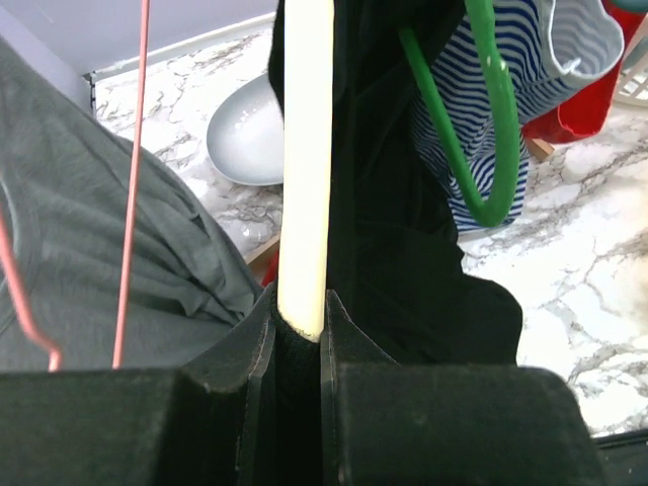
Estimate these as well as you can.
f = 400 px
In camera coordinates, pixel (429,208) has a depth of 17.9in.
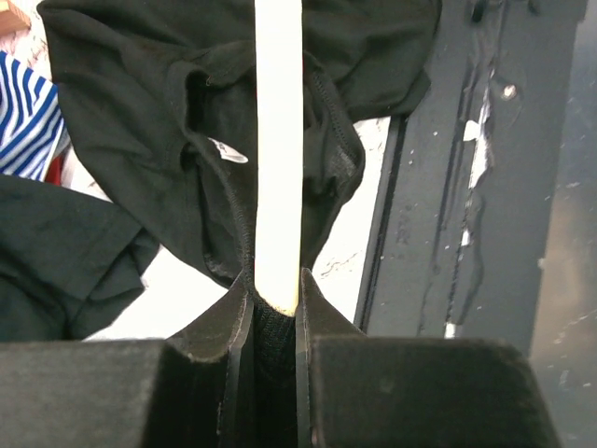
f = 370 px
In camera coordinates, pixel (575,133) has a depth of 11.3in.
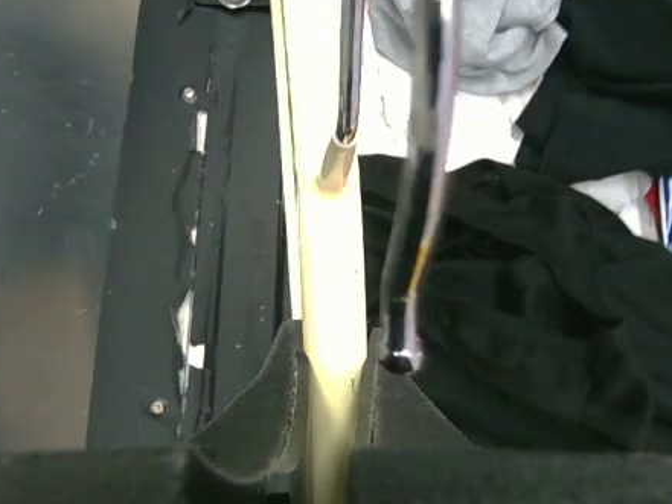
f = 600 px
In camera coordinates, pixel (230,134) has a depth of 18.7in.
